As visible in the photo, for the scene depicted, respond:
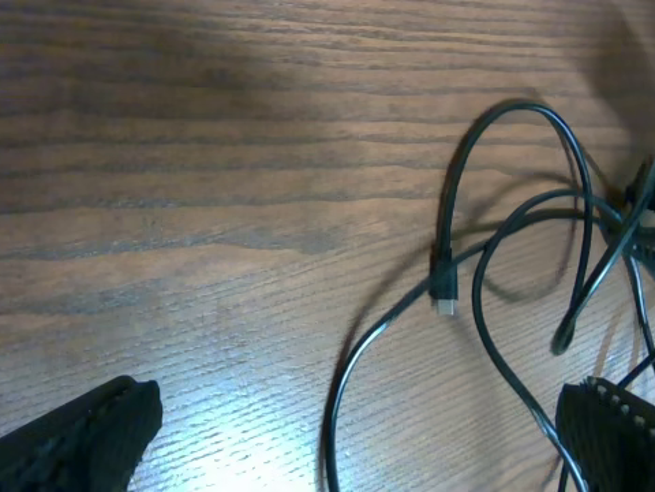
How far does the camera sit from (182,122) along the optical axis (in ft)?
0.565

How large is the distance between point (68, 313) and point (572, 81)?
0.290 metres

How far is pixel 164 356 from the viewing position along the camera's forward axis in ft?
0.559

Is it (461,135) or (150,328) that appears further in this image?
(461,135)

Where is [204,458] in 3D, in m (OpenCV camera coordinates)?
(-0.048, 0.083, 0.176)

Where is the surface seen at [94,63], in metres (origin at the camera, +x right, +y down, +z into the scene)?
(-0.081, -0.064, 0.161)

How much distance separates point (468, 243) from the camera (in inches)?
9.00

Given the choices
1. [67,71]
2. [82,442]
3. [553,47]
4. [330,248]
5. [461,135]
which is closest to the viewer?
[82,442]

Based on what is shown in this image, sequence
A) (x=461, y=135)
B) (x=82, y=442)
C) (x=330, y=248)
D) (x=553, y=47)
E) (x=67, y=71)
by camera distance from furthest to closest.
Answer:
(x=553, y=47) → (x=461, y=135) → (x=330, y=248) → (x=67, y=71) → (x=82, y=442)

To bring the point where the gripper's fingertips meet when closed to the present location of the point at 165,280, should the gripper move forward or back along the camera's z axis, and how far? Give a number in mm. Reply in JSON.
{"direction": "forward", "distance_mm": 75}

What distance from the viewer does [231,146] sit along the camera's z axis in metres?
0.180

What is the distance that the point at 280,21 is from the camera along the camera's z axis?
0.615 ft

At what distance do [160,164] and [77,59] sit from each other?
1.70 inches

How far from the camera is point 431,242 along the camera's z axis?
0.219 metres

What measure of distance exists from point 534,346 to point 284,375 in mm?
151

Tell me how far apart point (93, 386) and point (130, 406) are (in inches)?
3.16

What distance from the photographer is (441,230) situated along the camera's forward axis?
22.1 cm

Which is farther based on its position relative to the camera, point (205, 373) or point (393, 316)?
point (393, 316)

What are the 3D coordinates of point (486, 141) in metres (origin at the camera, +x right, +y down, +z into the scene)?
(0.086, -0.057, 0.234)

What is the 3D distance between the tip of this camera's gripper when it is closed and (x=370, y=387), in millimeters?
116

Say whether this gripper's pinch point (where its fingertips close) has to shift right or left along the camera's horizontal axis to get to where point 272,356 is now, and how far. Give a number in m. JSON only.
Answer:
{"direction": "left", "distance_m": 0.029}

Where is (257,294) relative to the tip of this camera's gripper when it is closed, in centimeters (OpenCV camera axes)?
(-3.5, -1.4, 8.9)

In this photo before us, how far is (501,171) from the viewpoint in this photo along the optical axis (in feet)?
0.780

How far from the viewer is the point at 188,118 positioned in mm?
173

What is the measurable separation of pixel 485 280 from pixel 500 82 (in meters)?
0.110

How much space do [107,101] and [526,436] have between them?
26.5cm

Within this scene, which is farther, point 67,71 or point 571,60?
point 571,60
